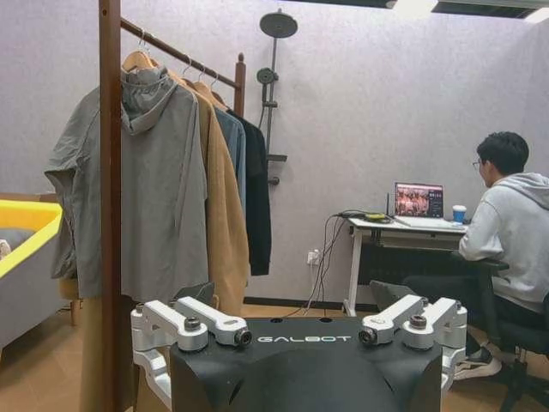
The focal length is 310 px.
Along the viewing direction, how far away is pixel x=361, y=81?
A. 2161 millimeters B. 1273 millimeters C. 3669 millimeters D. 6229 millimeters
A.
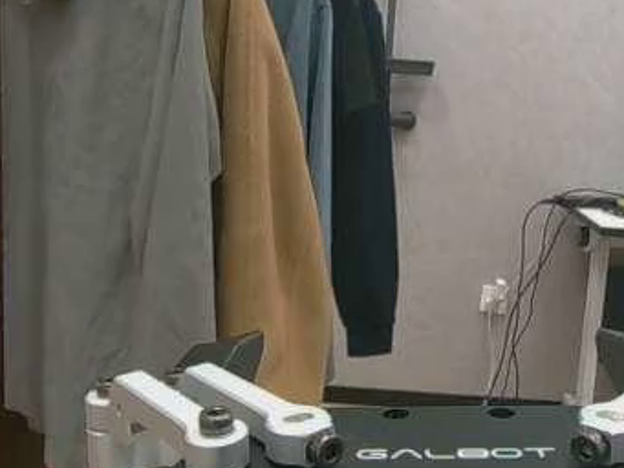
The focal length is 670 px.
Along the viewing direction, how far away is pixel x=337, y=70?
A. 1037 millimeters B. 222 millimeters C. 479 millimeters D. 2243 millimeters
A.
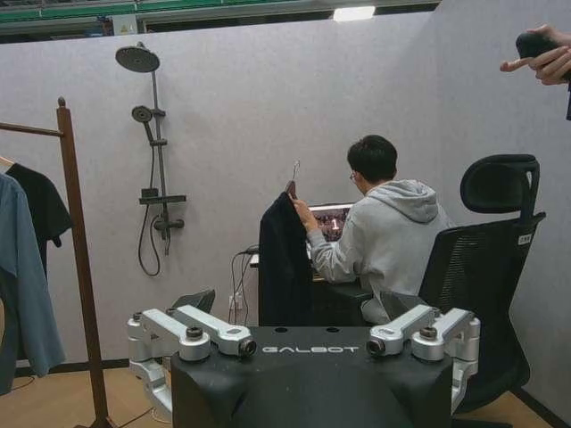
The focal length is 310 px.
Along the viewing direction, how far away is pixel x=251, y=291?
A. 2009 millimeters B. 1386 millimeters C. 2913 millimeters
A.
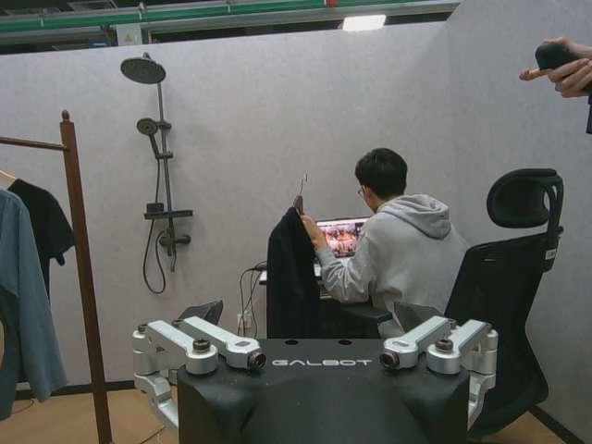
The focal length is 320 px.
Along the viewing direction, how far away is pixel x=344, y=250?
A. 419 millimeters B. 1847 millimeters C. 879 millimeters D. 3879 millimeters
B.
